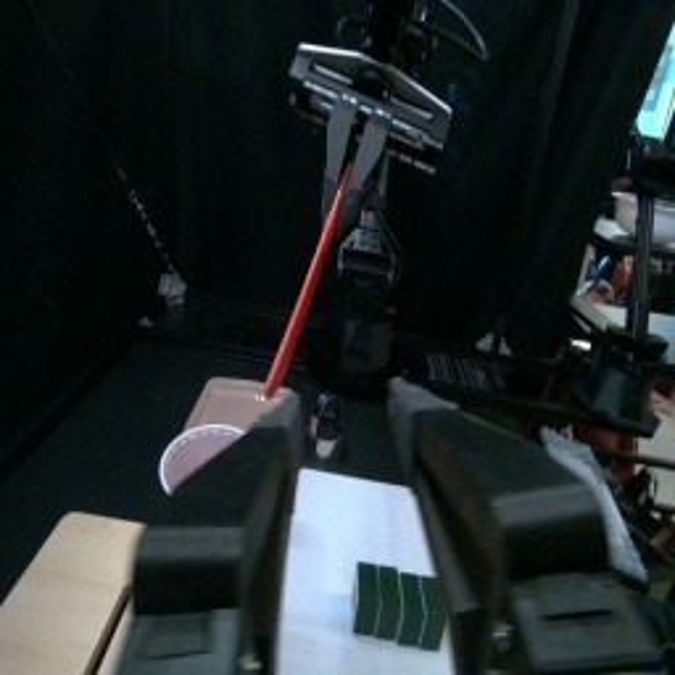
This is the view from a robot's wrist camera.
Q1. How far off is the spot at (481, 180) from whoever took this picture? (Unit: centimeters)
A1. The camera is 89.1 centimeters from the spot at (481, 180).

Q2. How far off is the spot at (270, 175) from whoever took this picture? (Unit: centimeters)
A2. The camera is 90.6 centimeters from the spot at (270, 175).

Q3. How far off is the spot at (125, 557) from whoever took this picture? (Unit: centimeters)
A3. The camera is 30.5 centimeters from the spot at (125, 557).

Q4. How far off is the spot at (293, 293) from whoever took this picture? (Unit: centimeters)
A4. The camera is 98.5 centimeters from the spot at (293, 293).

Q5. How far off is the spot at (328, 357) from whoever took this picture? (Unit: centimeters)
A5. The camera is 76.7 centimeters from the spot at (328, 357).

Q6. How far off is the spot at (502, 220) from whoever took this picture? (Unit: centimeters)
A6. The camera is 91.3 centimeters from the spot at (502, 220).

